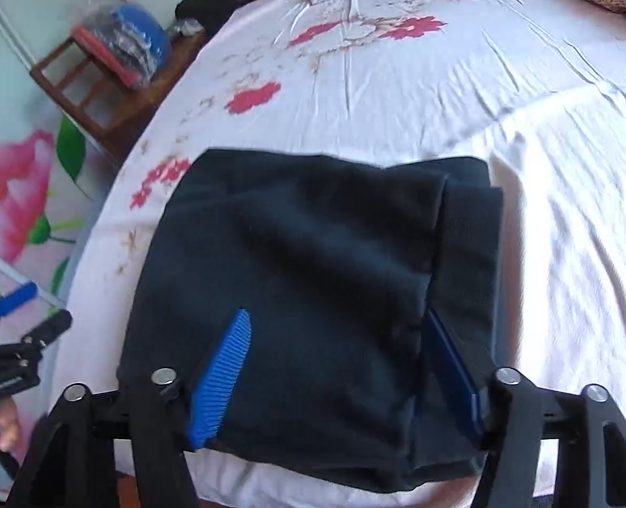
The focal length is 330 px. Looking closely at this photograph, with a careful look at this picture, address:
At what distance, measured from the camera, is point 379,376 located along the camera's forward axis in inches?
5.85

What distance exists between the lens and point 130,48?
97.8cm

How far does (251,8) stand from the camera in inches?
39.02

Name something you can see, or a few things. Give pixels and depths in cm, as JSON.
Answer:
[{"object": "dark pants", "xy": [316, 301], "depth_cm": 18.2}]

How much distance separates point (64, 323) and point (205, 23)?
159.4 cm

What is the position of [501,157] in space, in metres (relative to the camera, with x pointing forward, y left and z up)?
(0.244, -0.165, 0.083)

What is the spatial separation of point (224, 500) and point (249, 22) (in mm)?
1170

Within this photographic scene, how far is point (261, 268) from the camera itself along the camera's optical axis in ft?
0.677

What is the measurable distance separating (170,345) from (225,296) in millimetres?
52

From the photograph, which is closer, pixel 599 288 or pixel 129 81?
pixel 599 288

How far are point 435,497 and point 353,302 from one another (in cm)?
14.5

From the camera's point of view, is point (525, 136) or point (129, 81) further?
point (129, 81)

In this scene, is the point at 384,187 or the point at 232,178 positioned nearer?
the point at 384,187

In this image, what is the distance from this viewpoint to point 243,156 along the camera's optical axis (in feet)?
0.840

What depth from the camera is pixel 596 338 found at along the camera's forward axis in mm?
150

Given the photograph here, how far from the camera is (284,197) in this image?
0.742 feet

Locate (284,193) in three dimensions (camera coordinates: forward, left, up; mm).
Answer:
(228, 20, 43)

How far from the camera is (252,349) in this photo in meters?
0.183
